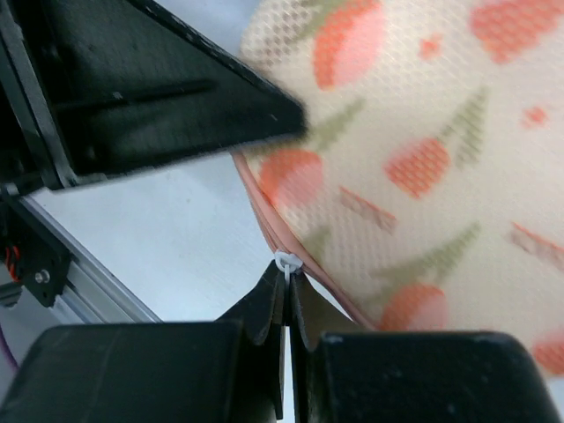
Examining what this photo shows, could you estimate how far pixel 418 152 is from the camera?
118 mm

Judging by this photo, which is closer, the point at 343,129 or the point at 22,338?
the point at 343,129

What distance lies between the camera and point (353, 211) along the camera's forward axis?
0.13m

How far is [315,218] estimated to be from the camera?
0.416 feet

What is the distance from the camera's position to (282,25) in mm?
120

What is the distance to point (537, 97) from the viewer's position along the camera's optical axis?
0.344 ft

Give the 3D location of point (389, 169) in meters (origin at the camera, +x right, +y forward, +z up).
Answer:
(0.036, 0.122, 0.019)

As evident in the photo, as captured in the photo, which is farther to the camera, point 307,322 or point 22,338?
point 22,338

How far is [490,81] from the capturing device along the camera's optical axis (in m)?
0.11

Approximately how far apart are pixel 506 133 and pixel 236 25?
0.16 meters

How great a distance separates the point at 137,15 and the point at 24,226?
309mm

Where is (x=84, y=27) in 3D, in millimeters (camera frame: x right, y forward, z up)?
(-60, 101, 58)

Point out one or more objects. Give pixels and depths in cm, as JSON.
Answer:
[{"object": "bag", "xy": [423, 133], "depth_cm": 11.6}]

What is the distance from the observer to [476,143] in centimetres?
11.2

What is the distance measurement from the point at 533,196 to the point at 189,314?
9.16 inches

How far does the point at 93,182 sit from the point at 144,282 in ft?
0.64

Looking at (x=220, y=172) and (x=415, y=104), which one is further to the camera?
(x=220, y=172)

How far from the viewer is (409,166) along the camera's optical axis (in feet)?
0.39
